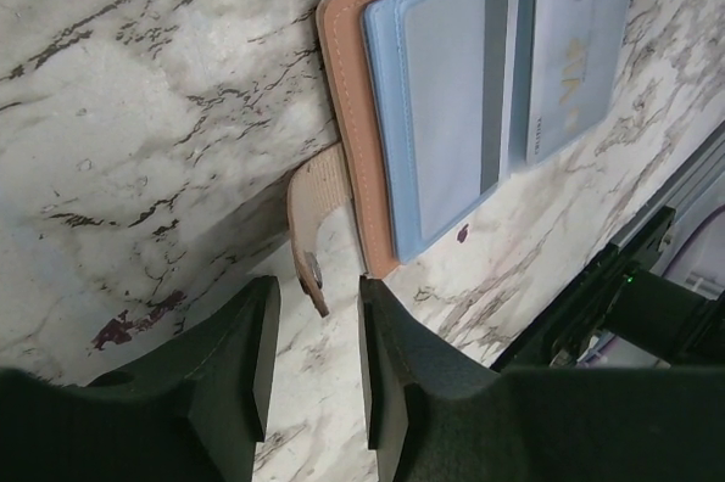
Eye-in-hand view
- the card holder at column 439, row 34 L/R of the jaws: right
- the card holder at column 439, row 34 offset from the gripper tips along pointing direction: 51 mm
